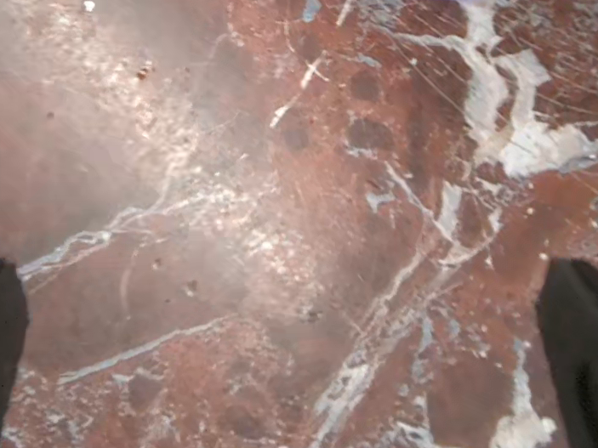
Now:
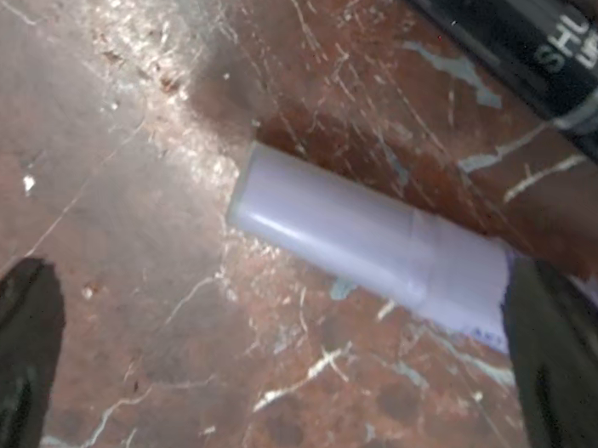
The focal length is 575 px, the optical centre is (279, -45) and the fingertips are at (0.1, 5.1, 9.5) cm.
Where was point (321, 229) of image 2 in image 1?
out of view
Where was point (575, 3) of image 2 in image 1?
out of view
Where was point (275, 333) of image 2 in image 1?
[273, 62]
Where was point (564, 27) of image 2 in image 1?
out of view
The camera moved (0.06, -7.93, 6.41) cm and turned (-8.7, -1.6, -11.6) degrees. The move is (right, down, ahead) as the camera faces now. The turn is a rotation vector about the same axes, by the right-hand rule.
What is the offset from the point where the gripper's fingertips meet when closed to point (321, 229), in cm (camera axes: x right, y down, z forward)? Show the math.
Match in image 1: out of view, so can't triangulate
Depth ≈ 11.2 cm
Right of the camera ≈ 0.8 cm
Down from the camera ≈ 5.0 cm
Offset = (right, down, depth) - fingertips = (0.8, 5.0, 11.2) - (0.1, 5.1, 9.5) = (0.7, -0.1, 1.7) cm
Between the fingers? no
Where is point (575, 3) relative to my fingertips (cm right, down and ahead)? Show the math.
Match in image 1: out of view, so can't triangulate
Depth ≈ 9.5 cm
Right of the camera = (x - centre x) * depth / focal length = (575 - 279) * 9.5 / 575 = 4.9 cm
Down from the camera = (y - centre y) * depth / focal length = (3 - (-45)) * 9.5 / 575 = 0.8 cm
Offset = (right, down, depth) - fingertips = (4.9, 0.8, 9.5) - (0.1, 5.1, 9.5) = (4.8, -4.3, 0.0) cm
Between the fingers? no
